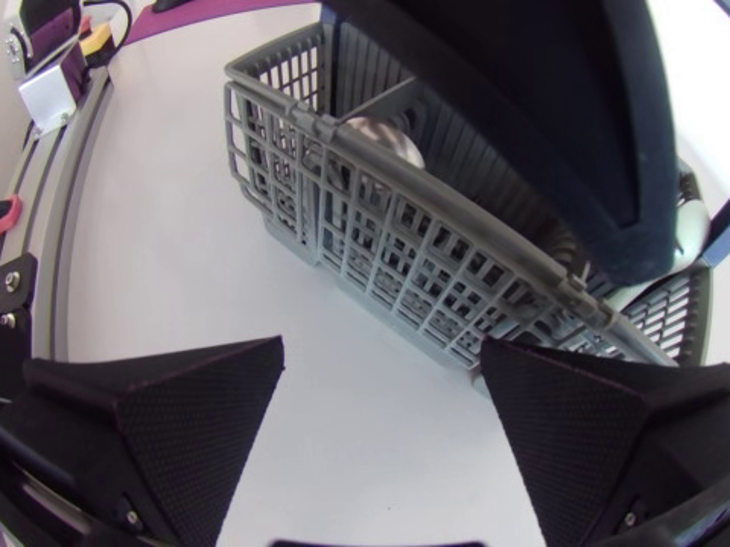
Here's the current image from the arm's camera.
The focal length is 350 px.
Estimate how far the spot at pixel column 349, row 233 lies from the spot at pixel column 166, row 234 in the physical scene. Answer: about 14.5 centimetres
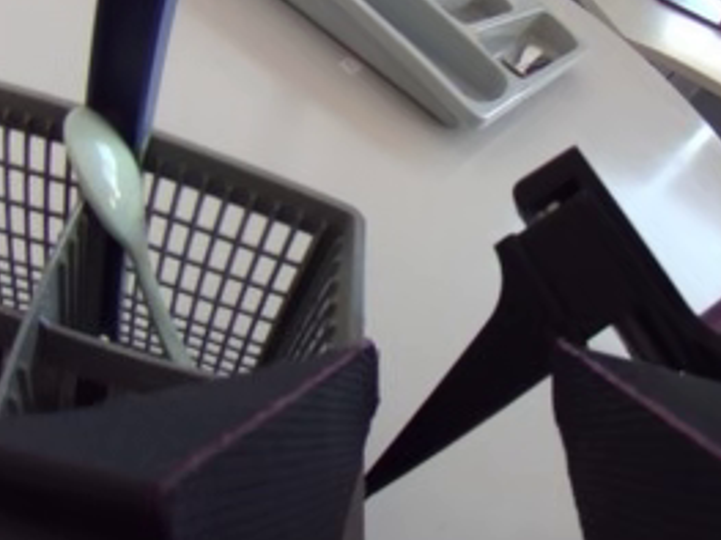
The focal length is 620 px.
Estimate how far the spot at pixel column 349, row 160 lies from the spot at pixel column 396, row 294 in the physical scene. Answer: about 10.0 centimetres
